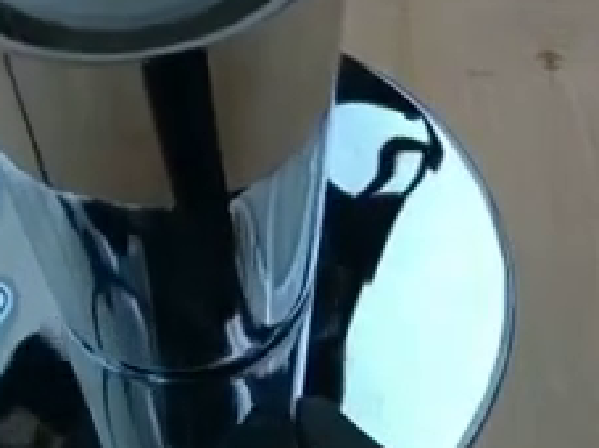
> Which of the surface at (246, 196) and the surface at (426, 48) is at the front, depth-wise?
surface at (246, 196)
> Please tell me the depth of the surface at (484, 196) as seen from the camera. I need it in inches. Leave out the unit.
6.0
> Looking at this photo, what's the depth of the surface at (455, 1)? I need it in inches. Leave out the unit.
7.4
